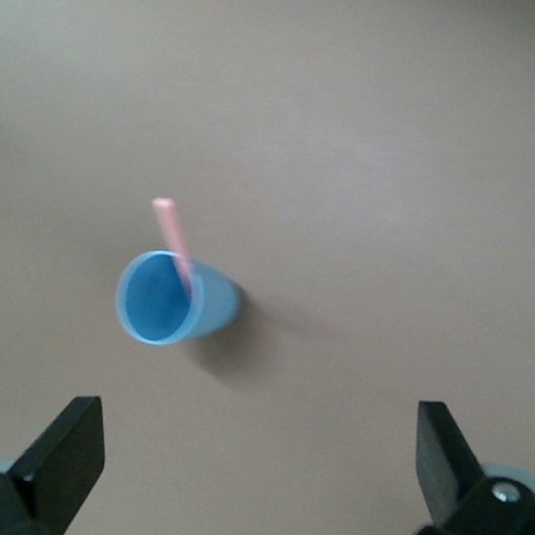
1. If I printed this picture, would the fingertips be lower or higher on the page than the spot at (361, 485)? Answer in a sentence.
In the picture, the fingertips appear higher than the spot at (361, 485).
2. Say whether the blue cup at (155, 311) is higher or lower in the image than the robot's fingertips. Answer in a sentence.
The blue cup at (155, 311) is higher in the image.
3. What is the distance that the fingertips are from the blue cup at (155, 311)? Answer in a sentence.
The distance separating the blue cup at (155, 311) from the fingertips is 347 mm.
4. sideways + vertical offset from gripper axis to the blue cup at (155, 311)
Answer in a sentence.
To center the blue cup at (155, 311) on the tool axis, the gripper moves 117 mm to the left and 63 mm down.
